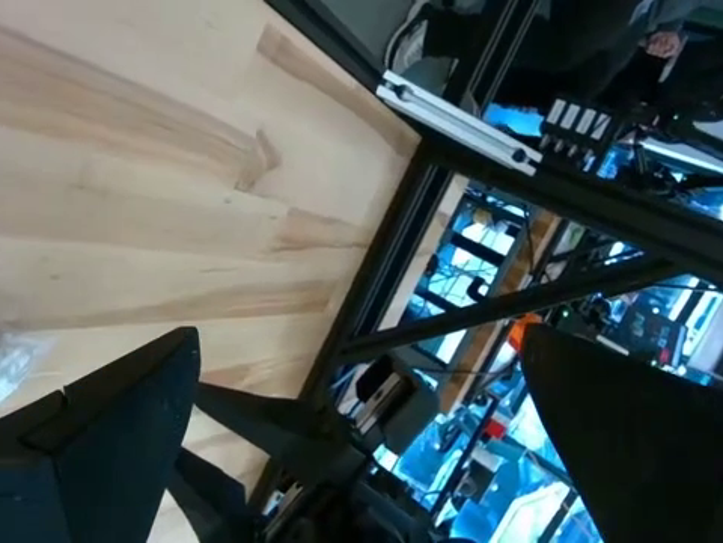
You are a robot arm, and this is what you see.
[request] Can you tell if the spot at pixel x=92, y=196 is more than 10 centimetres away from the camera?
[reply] yes
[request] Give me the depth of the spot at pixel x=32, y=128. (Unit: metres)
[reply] 0.180 metres
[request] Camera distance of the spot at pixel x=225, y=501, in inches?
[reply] 9.5 inches
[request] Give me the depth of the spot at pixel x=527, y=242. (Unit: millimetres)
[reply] 1444 millimetres
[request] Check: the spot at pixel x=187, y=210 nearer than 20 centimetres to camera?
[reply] no
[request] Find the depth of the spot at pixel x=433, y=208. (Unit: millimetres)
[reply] 525 millimetres
